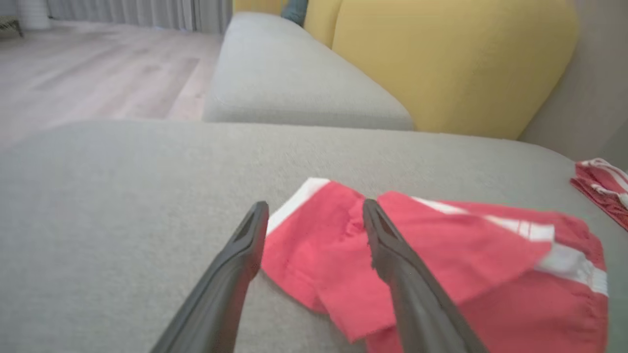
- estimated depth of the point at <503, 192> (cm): 32
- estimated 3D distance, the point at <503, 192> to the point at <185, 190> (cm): 40
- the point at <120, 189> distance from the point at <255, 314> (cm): 19
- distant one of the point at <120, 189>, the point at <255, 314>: point at <120, 189>
